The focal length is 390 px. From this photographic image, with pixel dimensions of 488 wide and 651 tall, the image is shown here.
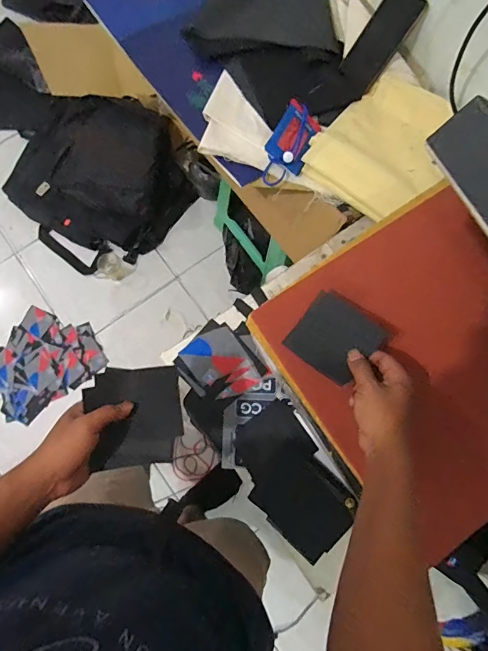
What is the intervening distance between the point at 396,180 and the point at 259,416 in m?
0.451

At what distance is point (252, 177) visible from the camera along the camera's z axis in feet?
2.319

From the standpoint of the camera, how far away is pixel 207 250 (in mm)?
1325

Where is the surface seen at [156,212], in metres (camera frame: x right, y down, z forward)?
(-0.297, -0.382, 1.337)

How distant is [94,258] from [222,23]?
2.545ft

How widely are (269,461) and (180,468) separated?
2.115 ft

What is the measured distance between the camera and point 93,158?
1299 millimetres

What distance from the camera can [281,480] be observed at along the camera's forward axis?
625 mm

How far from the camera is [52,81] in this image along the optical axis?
4.212 feet

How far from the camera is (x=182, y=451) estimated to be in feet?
3.917

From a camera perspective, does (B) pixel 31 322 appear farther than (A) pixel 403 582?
Yes

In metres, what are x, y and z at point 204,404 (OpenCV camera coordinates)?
(-0.065, 0.130, 0.647)

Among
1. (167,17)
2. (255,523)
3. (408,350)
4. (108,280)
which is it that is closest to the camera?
(408,350)

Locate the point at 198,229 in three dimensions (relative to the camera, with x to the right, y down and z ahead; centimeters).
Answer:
(-15.6, -32.5, 133.9)

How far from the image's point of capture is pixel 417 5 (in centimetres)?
67.9

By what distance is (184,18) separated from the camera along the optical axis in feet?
2.667

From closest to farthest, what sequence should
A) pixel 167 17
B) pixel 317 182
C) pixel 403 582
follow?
pixel 403 582 → pixel 317 182 → pixel 167 17

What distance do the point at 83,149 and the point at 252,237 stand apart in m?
0.627

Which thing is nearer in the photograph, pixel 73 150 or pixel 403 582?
pixel 403 582

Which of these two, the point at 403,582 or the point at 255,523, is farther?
the point at 255,523

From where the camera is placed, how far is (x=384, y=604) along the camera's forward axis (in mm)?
328

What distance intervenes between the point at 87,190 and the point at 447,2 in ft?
3.556
